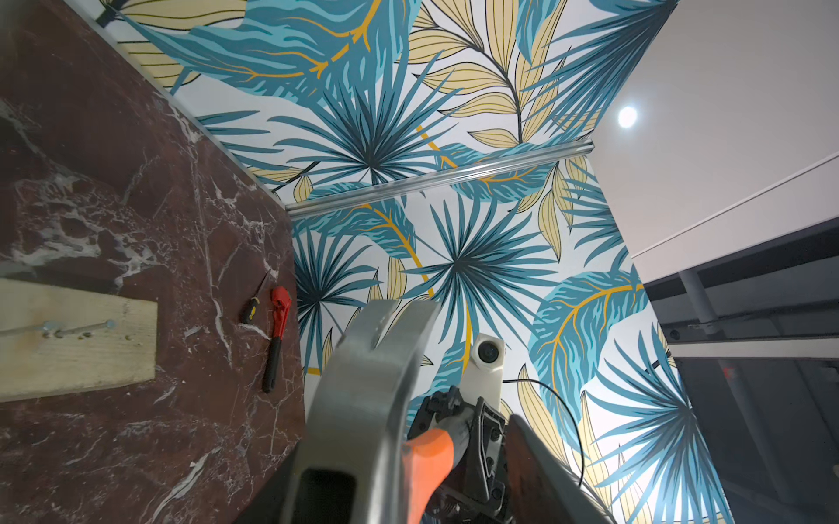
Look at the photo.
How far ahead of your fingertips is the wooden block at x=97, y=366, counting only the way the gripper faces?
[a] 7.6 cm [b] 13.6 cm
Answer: b
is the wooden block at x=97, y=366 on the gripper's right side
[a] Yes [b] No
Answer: b
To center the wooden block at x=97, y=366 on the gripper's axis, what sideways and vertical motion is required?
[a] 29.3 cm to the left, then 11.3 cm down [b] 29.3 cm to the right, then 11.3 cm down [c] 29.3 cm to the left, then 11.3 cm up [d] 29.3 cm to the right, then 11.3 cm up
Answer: a
